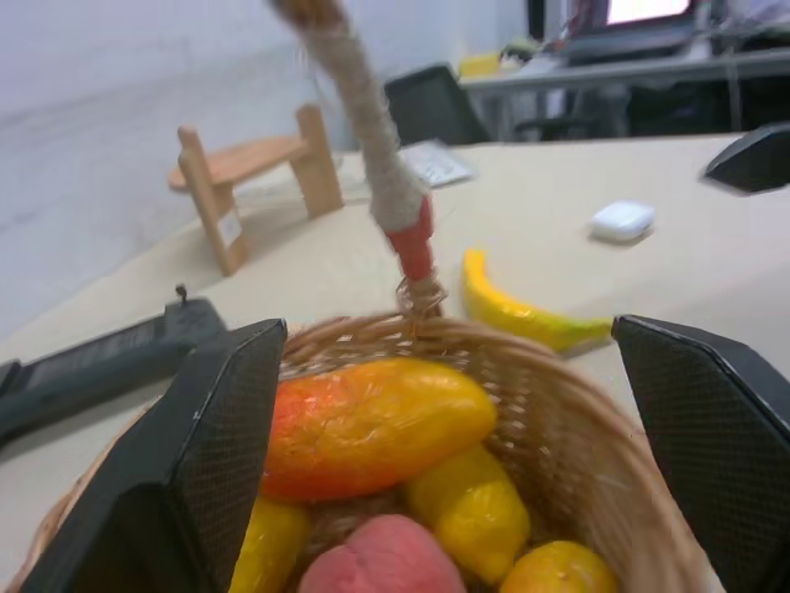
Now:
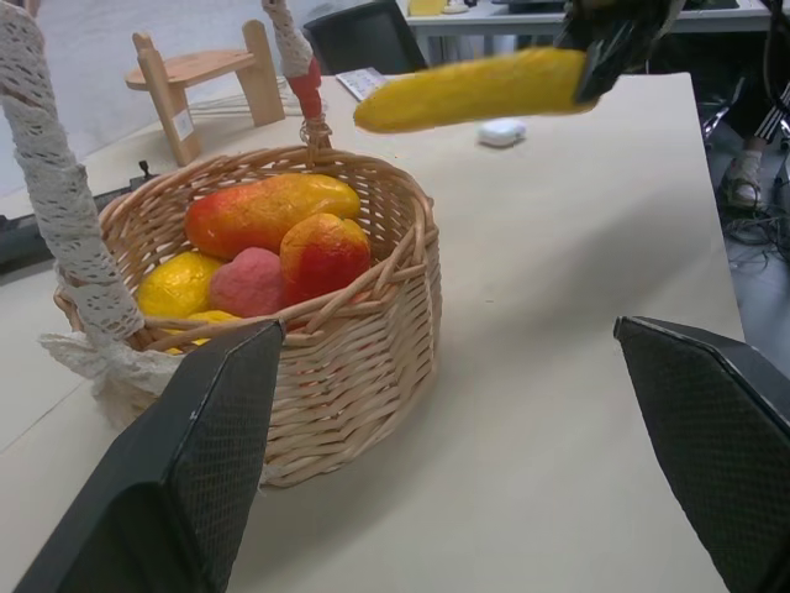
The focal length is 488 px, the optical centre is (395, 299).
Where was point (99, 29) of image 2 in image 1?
[144, 126]
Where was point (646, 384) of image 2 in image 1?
on the gripper
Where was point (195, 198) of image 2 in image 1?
hidden
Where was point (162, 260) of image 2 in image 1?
hidden
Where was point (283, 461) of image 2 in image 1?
out of view
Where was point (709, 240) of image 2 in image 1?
out of view
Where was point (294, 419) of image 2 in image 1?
out of view
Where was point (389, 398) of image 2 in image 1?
out of view
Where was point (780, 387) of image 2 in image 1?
on the gripper
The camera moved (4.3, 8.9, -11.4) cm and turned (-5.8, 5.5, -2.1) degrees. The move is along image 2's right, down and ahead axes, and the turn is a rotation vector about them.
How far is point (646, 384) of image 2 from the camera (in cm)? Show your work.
In image 1: it moves with the camera, so can't triangulate
Estimated depth ≈ 9.4 cm
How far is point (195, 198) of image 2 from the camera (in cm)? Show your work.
In image 1: hidden, so can't triangulate
Estimated depth ≈ 33.4 cm
